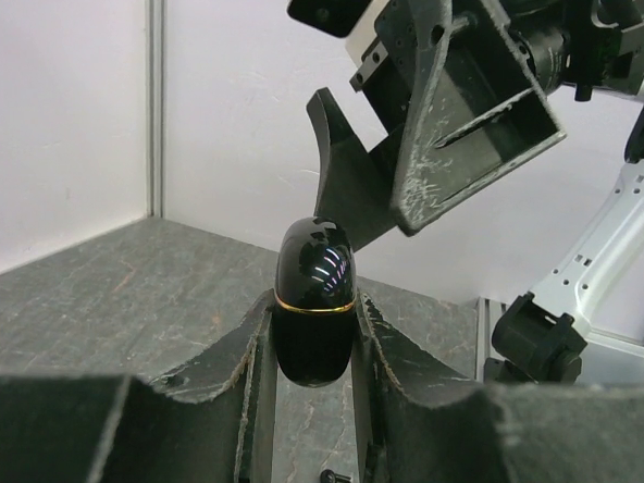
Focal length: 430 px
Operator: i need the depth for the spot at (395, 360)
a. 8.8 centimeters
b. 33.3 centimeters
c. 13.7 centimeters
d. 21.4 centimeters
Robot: a.
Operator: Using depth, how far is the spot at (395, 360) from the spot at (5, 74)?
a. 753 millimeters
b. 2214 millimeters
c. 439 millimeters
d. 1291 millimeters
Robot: a.
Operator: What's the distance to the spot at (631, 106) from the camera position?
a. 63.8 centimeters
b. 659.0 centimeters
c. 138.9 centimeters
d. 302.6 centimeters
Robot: a.
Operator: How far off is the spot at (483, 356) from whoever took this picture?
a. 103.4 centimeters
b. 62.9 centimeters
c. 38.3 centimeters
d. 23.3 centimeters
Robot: b.
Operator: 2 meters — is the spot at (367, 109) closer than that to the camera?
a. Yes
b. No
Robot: a.
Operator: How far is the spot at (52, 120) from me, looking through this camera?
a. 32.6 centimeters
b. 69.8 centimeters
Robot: b.
